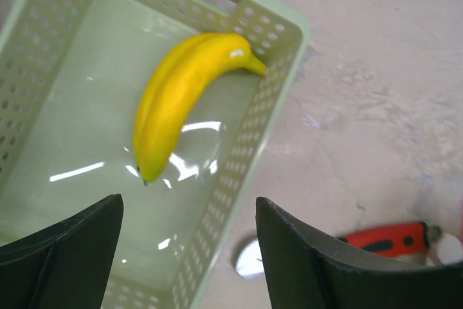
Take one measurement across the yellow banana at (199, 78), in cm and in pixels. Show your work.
Physical size ≈ 13.5 cm
Opposite edges: (133, 143), (243, 37)
Apparent size = √((243 - 133)² + (143 - 37)²) = 153 px
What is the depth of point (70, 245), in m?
0.088
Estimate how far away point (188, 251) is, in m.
0.282
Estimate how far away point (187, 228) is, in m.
0.296
